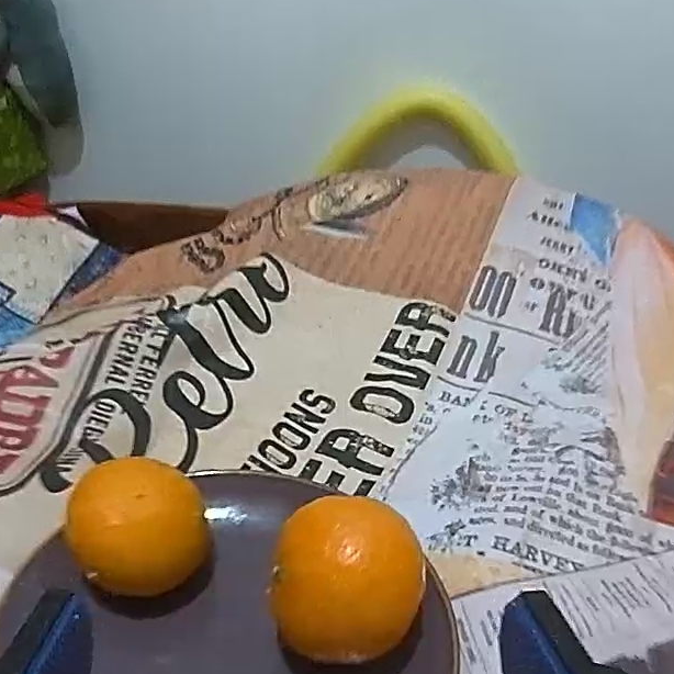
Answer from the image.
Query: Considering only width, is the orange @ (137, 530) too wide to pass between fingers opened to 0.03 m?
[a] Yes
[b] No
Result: [a]
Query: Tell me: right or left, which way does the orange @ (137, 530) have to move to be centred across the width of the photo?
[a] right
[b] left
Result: [a]
